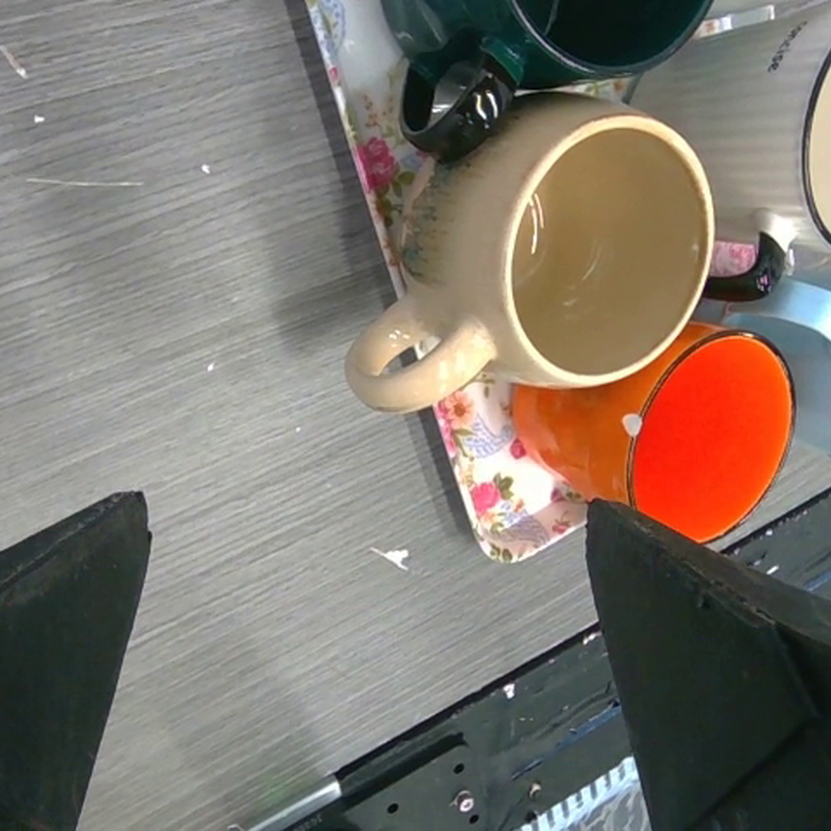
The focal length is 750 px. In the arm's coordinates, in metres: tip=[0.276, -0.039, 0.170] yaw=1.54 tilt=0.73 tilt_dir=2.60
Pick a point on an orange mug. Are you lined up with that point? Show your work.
Orange mug: pixel (665, 442)
Where the gripper would land, going straight down: (206, 370)
Error right in the image ≈ 0.152 m
Error up in the image ≈ -0.023 m
Image right, in the arm's axes = (cos(yaw), sin(yaw)) = (cos(1.54), sin(1.54)) = (0.031, 1.000)
Image up, in the arm's axes = (-sin(yaw), cos(yaw)) = (-1.000, 0.031)
Move = error right × image right + error up × image up = 0.152 × (0.031, 1.000) + (-0.023) × (-1.000, 0.031) = (0.028, 0.151) m
Target = tip + move = (0.276, -0.039) + (0.028, 0.151) = (0.304, 0.112) m
Distance to move = √(0.028² + 0.151²) = 0.154 m
Lined up (within 0.02 m)? 0.154 ≥ 0.02, so no
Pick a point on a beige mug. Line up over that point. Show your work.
Beige mug: pixel (558, 225)
Where the gripper would land, going straight down: (206, 370)
Error right in the image ≈ 0.134 m
Error up in the image ≈ 0.055 m
Image right, in the arm's axes = (cos(yaw), sin(yaw)) = (cos(1.54), sin(1.54)) = (0.031, 1.000)
Image up, in the arm's axes = (-sin(yaw), cos(yaw)) = (-1.000, 0.031)
Move = error right × image right + error up × image up = 0.134 × (0.031, 1.000) + 0.055 × (-1.000, 0.031) = (-0.051, 0.136) m
Target = tip + move = (0.276, -0.039) + (-0.051, 0.136) = (0.225, 0.097) m
Distance to move = √((-0.051)² + 0.136²) = 0.145 m
Lined up before moving (within 0.02 m)? 0.145 ≥ 0.02, so no
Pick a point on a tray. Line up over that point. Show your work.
Tray: pixel (527, 509)
Where the gripper would land, going straight down: (206, 370)
Error right in the image ≈ 0.154 m
Error up in the image ≈ -0.081 m
Image right, in the arm's axes = (cos(yaw), sin(yaw)) = (cos(1.54), sin(1.54)) = (0.031, 1.000)
Image up, in the arm's axes = (-sin(yaw), cos(yaw)) = (-1.000, 0.031)
Move = error right × image right + error up × image up = 0.154 × (0.031, 1.000) + (-0.081) × (-1.000, 0.031) = (0.086, 0.151) m
Target = tip + move = (0.276, -0.039) + (0.086, 0.151) = (0.362, 0.112) m
Distance to move = √(0.086² + 0.151²) = 0.174 m
Lined up before moving (within 0.02 m)? 0.174 ≥ 0.02, so no
